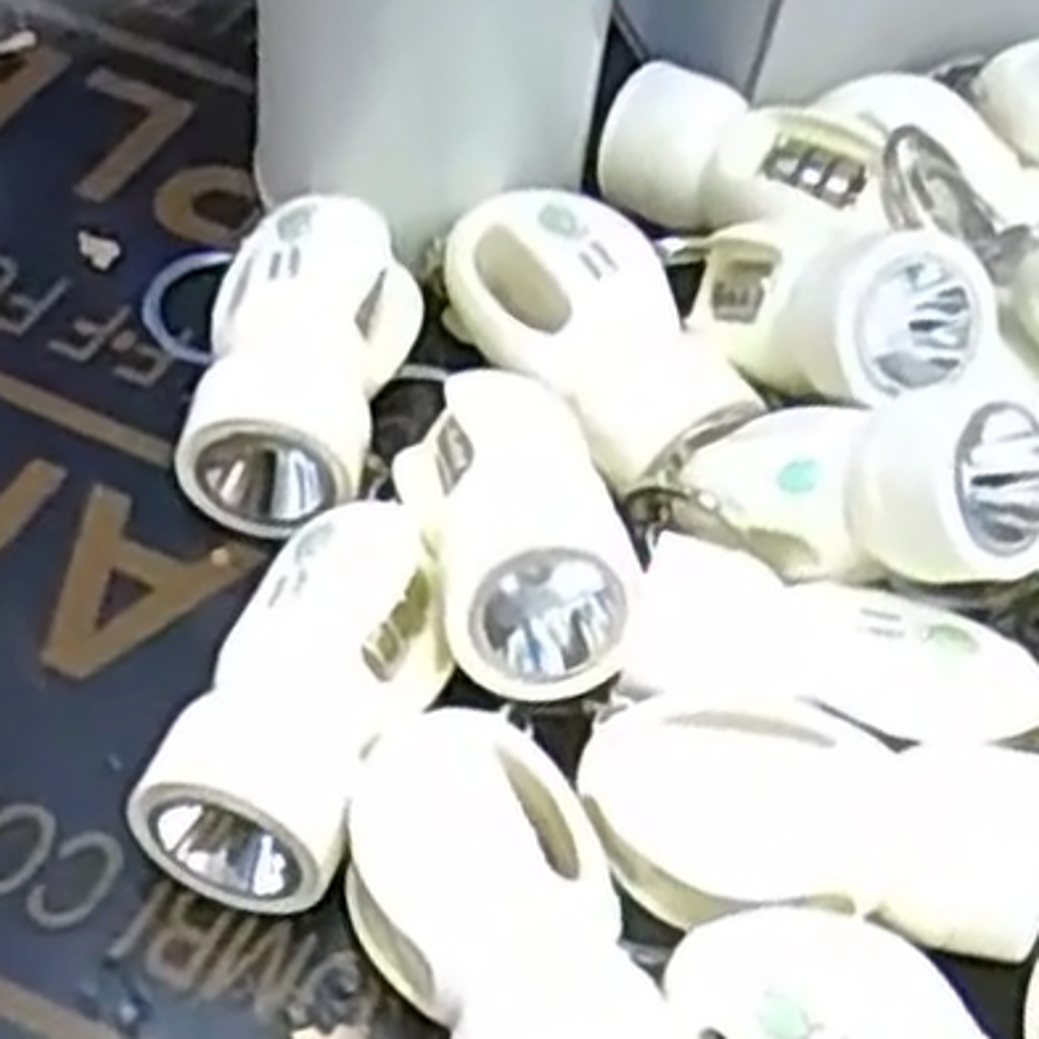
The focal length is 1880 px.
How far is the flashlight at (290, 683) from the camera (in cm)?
28.0
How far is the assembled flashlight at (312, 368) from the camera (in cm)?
32.2
